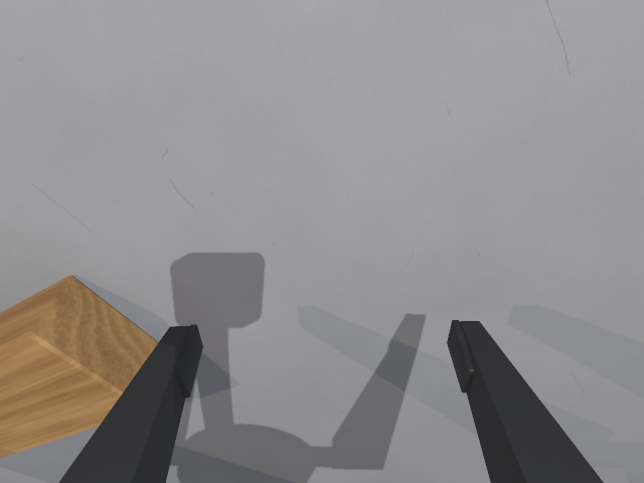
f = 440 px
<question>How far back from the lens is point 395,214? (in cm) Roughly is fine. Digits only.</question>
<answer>14</answer>
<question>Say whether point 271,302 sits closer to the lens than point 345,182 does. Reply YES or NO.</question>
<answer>NO</answer>
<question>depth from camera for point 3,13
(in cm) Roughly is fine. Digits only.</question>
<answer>11</answer>
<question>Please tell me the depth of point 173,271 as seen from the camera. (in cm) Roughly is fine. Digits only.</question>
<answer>17</answer>
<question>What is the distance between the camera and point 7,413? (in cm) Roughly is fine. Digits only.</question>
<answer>18</answer>
